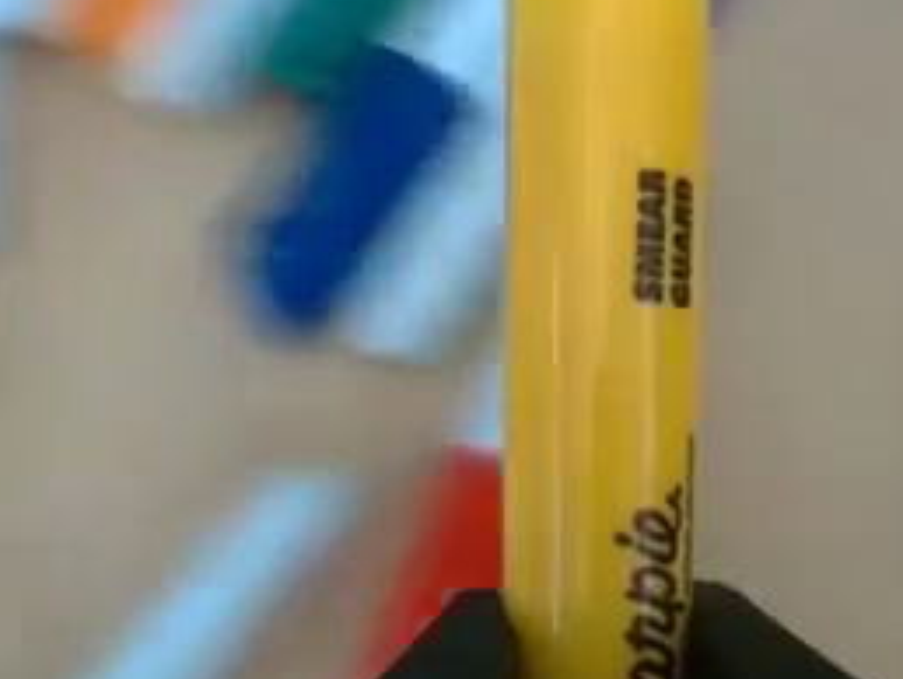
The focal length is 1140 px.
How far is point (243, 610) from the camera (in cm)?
13.5
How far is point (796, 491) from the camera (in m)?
0.145
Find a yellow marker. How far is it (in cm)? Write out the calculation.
Pixel: (607, 8)
Endpoints: (506, 500), (691, 503)
Size in pixels = √((691 − 506)² + (503 − 500)²) = 185 px
Actual size ≈ 1.5 cm
Distance = focal length × actual size / size in pixels = 1140 × 1.5 / 185 = 9.2 cm
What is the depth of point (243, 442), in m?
0.142
